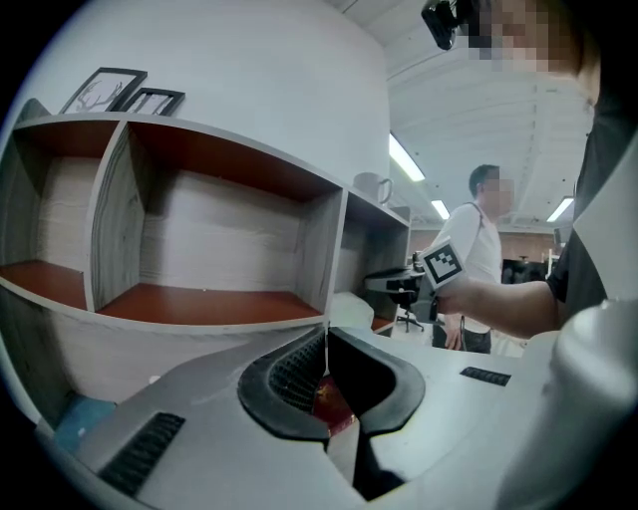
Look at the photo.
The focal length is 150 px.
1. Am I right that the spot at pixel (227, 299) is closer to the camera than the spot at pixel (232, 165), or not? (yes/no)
No
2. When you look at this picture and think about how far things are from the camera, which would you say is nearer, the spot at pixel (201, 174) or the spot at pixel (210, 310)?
spot at pixel (210, 310)
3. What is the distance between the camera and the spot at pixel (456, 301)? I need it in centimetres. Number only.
21.0
